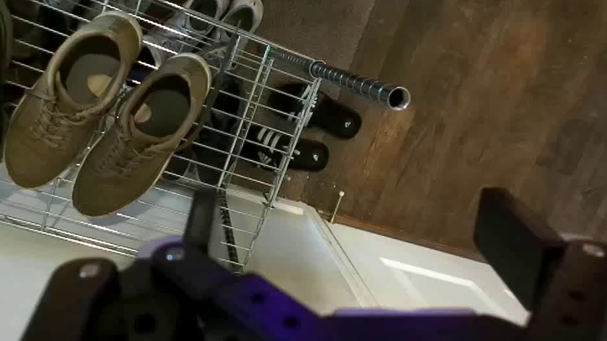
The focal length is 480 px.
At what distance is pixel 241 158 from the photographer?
1317 millimetres

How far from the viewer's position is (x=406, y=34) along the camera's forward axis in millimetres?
1416

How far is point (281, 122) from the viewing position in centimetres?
134.2

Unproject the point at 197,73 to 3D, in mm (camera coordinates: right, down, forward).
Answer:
(-142, -129, 626)

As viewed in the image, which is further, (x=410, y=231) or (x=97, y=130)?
(x=410, y=231)

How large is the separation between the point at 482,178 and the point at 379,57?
1.941 feet

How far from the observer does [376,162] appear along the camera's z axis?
1534mm

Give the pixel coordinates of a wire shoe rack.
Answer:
[246,124]

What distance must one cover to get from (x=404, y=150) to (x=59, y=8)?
3.450 feet

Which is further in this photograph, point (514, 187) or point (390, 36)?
point (514, 187)

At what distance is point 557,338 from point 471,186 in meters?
1.648

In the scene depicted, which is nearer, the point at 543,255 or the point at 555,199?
the point at 543,255

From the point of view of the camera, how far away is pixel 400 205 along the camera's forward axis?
1.607 metres

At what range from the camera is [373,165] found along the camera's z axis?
1535 millimetres

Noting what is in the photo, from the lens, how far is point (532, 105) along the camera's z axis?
161.0cm

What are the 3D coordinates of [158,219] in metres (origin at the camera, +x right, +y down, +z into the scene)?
(-0.315, 0.107, 1.019)

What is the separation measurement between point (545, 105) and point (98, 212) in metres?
1.466

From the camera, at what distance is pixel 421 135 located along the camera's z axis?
60.75 inches
